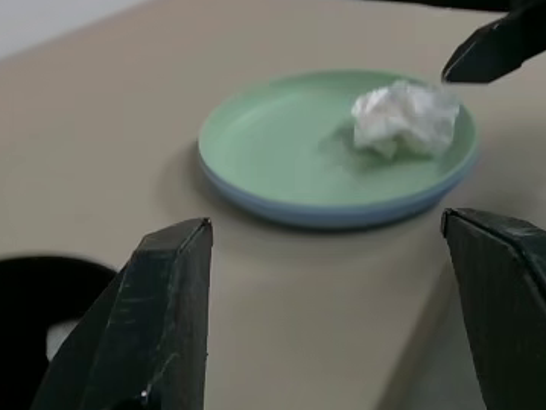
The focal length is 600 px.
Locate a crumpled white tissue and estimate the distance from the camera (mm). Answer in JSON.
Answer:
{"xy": [405, 116], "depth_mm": 381}

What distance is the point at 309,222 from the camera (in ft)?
1.174

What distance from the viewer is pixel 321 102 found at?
508 mm

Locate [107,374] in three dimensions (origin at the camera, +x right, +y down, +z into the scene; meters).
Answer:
(-0.017, 0.018, 0.063)

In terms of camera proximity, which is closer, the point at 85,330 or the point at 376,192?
the point at 85,330

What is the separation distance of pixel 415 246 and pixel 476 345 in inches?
10.19

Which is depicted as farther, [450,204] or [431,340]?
[450,204]

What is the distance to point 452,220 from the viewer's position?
109mm

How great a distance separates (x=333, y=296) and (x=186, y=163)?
0.179 meters

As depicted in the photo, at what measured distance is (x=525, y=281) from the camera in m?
0.076

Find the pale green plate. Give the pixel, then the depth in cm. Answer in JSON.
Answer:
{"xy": [285, 135], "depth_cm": 46.7}

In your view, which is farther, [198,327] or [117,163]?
[117,163]

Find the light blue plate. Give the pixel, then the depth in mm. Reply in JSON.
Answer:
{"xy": [317, 214], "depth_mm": 353}

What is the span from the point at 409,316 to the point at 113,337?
0.256 metres

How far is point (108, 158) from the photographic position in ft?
1.519

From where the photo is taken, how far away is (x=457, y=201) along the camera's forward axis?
1.283ft

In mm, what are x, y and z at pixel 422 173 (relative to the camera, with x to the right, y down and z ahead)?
(98, -21, 395)

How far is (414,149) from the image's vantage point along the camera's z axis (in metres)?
0.397

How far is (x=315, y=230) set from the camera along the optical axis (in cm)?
36.6
